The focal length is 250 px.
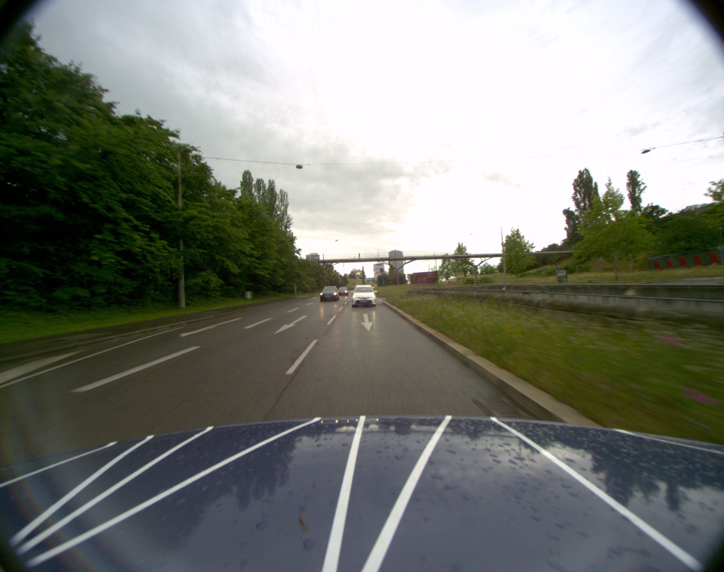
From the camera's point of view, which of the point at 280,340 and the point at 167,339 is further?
the point at 167,339

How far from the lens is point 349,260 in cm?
6551

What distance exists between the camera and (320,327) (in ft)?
33.6

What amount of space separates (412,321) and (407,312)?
252 cm

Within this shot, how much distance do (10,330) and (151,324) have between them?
397 centimetres

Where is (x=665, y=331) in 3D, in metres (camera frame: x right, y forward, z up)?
(5.10, 4.30, -0.72)

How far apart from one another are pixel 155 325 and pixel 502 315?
45.1 ft

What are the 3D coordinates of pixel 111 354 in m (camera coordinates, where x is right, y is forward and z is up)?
(-6.84, 6.91, -1.79)

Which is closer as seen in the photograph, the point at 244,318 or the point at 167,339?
the point at 167,339

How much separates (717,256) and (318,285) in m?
61.2

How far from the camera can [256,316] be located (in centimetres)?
1474

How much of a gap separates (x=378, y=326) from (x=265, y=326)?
4955mm

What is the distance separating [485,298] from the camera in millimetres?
11098

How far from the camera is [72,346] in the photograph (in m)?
7.10

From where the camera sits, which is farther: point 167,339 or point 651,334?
point 167,339

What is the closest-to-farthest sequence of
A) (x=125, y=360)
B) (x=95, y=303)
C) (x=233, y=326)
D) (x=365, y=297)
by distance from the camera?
1. (x=125, y=360)
2. (x=233, y=326)
3. (x=95, y=303)
4. (x=365, y=297)

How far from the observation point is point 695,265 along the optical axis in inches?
1265

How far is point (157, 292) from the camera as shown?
17049mm

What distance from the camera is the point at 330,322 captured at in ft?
38.2

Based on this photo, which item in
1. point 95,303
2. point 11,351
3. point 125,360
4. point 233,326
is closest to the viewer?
point 125,360

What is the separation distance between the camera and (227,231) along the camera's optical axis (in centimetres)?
2028

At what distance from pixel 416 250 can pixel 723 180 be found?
1787 inches

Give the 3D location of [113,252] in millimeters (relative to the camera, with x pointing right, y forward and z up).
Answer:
(-13458, 13694, 1956)
